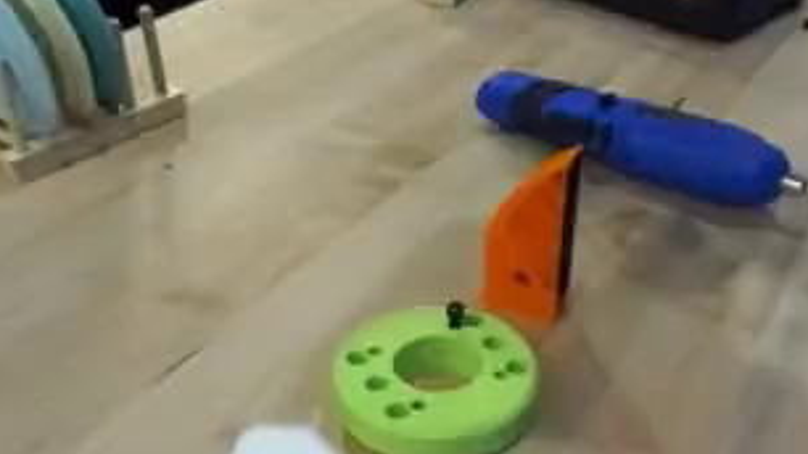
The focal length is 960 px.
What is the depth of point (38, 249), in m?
0.508
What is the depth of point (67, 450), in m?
0.391
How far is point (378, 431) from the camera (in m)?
0.384
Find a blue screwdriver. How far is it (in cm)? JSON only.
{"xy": [695, 154], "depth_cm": 55.5}
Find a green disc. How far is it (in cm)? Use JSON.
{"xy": [437, 381], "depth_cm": 43.0}
